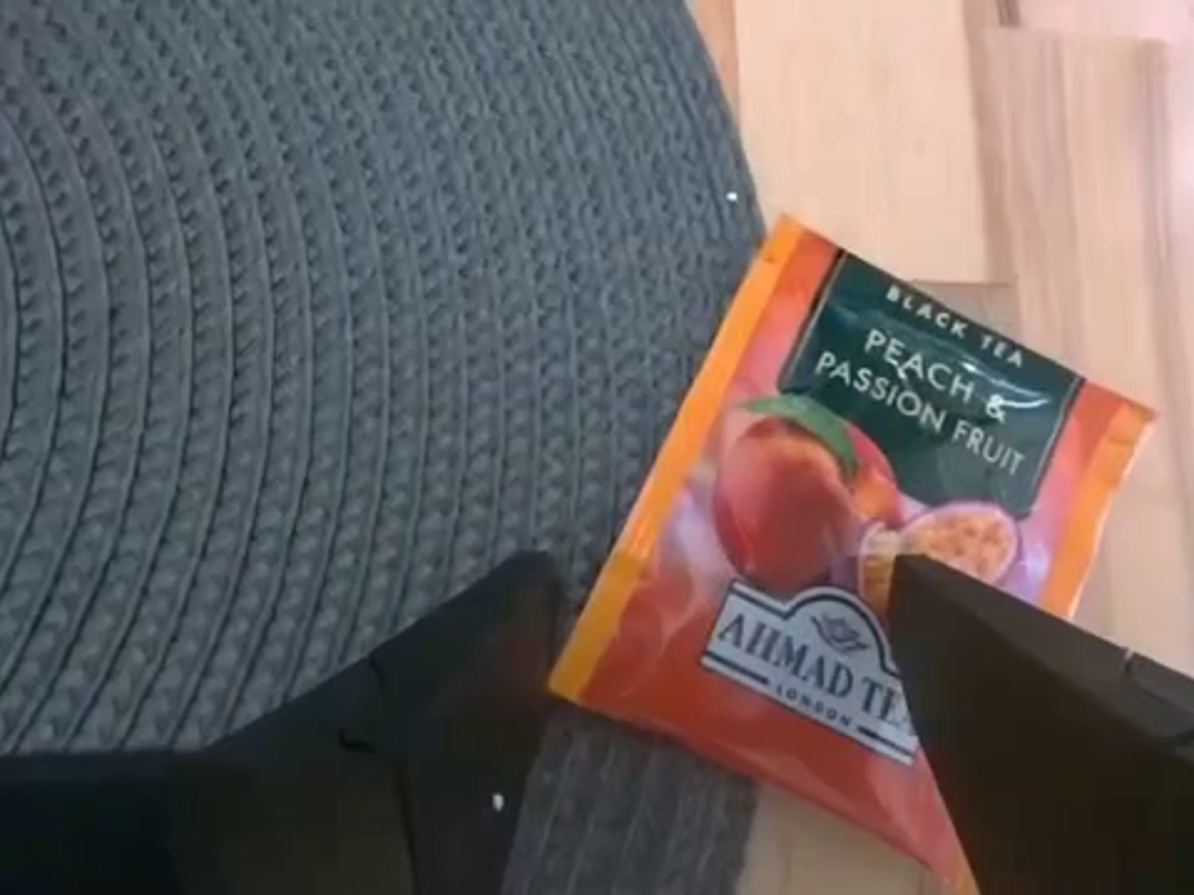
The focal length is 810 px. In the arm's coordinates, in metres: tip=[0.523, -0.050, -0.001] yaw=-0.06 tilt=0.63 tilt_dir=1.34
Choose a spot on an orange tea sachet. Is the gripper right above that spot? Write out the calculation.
Orange tea sachet: pixel (869, 548)
Where the gripper would land: (726, 588)
Gap right in the image: about 0.020 m
Gap up in the image: about 0.005 m
Image right, in the arm's axes = (cos(yaw), sin(yaw)) = (cos(-0.06), sin(-0.06)) = (0.998, -0.060)
Image up, in the arm's axes = (-sin(yaw), cos(yaw)) = (0.060, 0.998)
Move = gap right * image right + gap up * image up = 0.020 * (0.998, -0.060) + 0.005 * (0.060, 0.998) = (0.020, 0.004) m
Goal = tip + move = (0.523, -0.050) + (0.020, 0.004) = (0.543, -0.046) m
Length of the move = sqrt(0.020^2 + 0.004^2) = 0.02040 m
Lined up (within 0.02 m)? 0.02040 >= 0.02, so no
